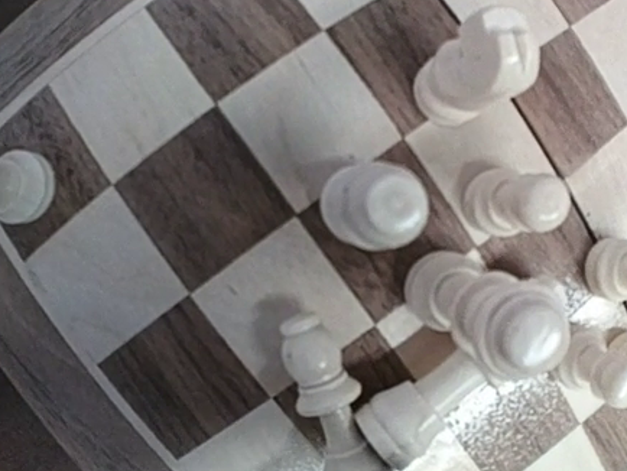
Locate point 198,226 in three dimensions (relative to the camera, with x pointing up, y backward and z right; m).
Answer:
(0.002, -0.106, -0.025)

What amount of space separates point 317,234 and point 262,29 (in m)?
0.05

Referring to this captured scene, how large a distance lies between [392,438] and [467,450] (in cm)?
3.3

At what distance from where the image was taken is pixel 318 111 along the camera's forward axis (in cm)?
10.6

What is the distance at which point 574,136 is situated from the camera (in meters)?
0.11

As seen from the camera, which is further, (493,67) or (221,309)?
(221,309)

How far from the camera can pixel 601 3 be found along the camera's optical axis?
109 millimetres

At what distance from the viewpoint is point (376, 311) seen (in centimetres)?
10.9

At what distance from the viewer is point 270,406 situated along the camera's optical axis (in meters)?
0.11

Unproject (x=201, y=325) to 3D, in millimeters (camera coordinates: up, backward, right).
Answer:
(-20, -107, -25)

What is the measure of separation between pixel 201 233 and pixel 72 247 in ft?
0.10

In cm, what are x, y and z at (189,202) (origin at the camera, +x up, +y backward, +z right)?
(0.7, -10.5, -2.7)

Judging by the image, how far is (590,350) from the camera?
10.3 cm

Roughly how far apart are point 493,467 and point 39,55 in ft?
0.51

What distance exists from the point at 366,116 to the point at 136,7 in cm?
6.0

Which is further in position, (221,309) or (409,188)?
(221,309)

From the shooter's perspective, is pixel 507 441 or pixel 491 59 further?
pixel 507 441

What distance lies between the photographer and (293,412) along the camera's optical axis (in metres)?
0.11

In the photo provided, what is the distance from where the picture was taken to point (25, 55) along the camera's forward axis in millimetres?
100

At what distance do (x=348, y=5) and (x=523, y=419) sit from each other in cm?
11.2

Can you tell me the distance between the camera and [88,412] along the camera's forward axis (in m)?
0.11
